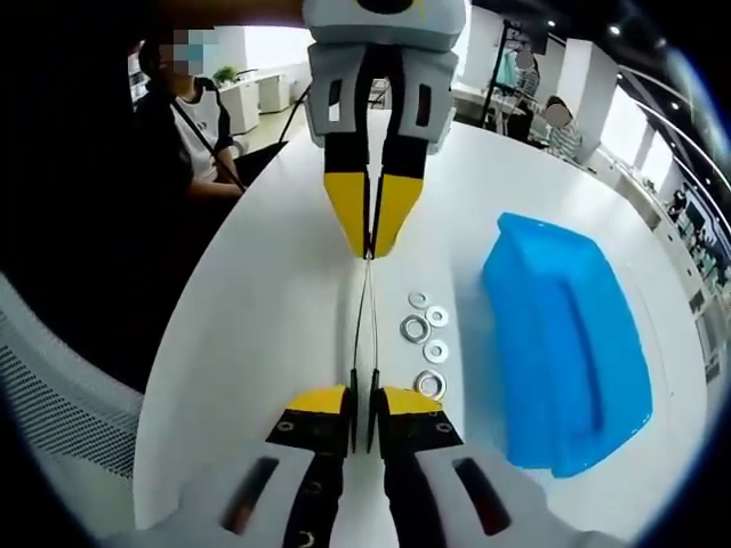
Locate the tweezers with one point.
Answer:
[375,386]

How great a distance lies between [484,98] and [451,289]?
6.643 ft

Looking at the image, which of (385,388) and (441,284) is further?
(441,284)

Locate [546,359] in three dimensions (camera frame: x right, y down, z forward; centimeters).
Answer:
(8.8, 3.9, 8.9)

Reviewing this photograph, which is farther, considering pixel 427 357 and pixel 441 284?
pixel 441 284

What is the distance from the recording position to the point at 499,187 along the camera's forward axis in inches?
11.10

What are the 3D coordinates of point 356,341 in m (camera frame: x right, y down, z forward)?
(-0.006, 0.038, 0.142)

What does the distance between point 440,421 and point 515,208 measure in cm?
27.9

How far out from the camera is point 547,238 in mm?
155

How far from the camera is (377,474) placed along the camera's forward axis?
9.5 centimetres

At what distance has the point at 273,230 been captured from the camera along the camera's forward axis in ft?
0.651

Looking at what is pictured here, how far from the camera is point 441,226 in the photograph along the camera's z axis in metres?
0.214

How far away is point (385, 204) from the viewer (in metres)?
0.116

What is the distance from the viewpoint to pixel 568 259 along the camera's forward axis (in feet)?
0.544

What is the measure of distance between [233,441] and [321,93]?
193mm

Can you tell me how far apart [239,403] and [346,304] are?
9.4 centimetres

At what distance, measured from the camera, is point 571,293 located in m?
0.168

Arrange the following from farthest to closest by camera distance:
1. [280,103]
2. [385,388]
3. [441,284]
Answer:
[280,103], [441,284], [385,388]
